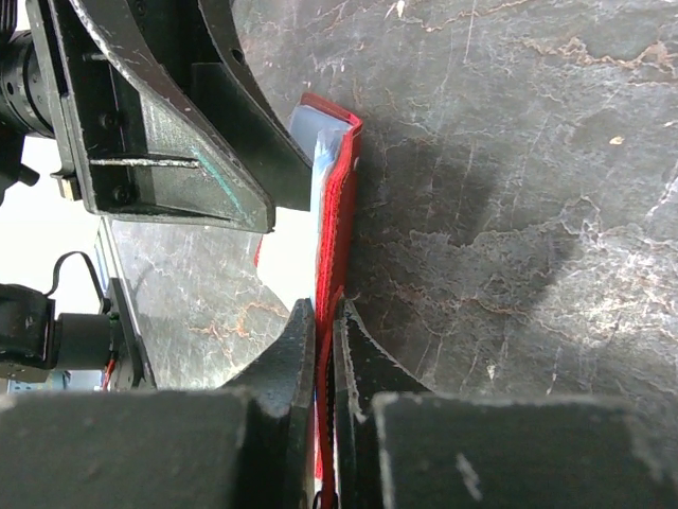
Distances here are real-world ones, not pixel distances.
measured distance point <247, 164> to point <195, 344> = 19.6 cm
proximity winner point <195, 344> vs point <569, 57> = Point <569, 57>
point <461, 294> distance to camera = 15.8 cm
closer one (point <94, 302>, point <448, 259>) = Point <448, 259>
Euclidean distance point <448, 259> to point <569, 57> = 7.3 cm
